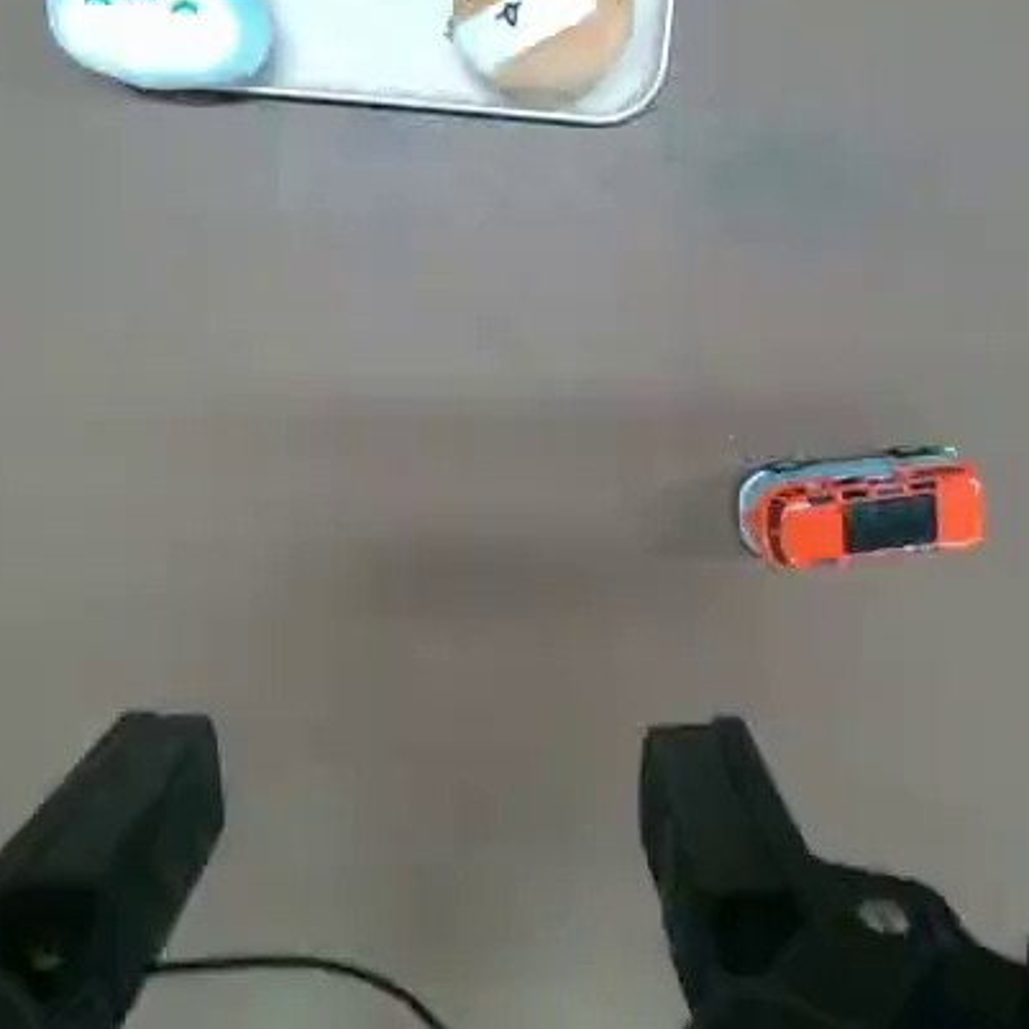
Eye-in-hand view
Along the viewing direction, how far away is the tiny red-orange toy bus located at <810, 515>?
about 519 mm
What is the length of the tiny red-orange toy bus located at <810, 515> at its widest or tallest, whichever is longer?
about 125 mm
